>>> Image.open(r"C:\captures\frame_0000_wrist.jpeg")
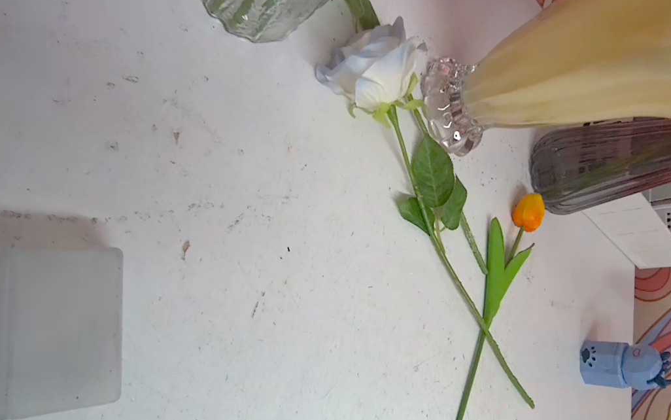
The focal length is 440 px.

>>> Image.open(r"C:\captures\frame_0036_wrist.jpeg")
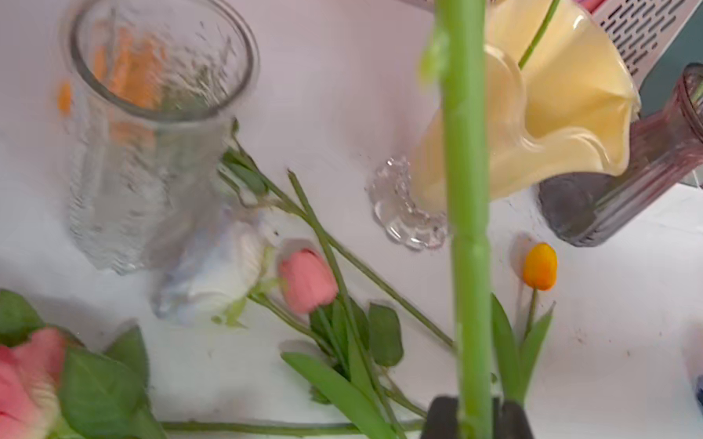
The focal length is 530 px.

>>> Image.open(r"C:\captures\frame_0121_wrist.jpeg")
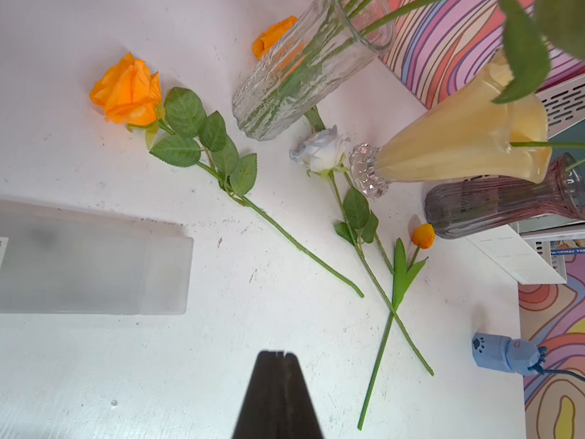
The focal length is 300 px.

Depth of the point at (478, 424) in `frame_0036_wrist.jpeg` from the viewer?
3.2 inches
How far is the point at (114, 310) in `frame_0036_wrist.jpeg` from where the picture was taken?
15.8 inches
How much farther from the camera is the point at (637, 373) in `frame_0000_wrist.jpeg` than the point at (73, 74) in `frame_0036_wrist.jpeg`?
10.4 inches
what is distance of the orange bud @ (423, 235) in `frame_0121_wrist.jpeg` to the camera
21.7 inches
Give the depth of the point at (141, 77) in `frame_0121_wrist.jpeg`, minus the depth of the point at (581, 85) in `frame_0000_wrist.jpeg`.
-1.7 inches
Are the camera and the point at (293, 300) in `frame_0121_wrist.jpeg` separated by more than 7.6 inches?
yes
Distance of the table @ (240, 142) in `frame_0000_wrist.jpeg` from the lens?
11.9 inches
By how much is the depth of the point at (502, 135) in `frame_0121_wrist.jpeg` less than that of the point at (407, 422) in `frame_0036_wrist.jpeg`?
4.9 inches
